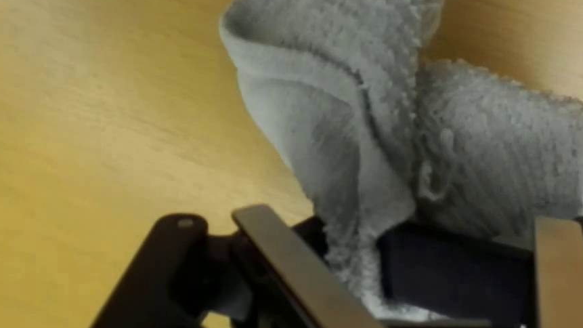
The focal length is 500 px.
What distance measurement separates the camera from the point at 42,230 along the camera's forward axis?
37.4 cm

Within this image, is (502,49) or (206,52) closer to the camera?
(502,49)

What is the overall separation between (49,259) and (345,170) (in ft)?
1.084

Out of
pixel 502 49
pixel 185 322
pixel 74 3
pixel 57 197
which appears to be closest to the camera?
pixel 185 322

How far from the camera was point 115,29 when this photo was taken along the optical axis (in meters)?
0.270

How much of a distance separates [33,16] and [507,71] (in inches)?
10.11

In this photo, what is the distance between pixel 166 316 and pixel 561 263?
79 mm

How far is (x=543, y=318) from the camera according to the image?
0.291 ft

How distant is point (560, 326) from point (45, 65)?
0.968ft

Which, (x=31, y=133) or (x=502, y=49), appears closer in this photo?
(x=502, y=49)

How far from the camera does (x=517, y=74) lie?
239mm

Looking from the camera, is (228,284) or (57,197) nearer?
(228,284)

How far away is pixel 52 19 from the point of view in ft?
0.898

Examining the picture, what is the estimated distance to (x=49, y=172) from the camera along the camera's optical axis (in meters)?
0.339

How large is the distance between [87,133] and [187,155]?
69mm

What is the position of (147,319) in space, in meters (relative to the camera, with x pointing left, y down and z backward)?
(0.026, 0.028, -0.089)

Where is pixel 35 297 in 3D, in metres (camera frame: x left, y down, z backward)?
(0.219, 0.114, -0.420)

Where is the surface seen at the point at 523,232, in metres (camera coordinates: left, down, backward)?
(-0.066, 0.020, -0.148)

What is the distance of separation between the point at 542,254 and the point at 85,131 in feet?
0.917

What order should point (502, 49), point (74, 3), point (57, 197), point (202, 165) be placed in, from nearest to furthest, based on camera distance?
point (502, 49) < point (74, 3) < point (202, 165) < point (57, 197)

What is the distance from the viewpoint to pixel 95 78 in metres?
0.290

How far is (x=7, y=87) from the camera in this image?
30.8 centimetres

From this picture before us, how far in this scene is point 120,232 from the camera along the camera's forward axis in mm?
357
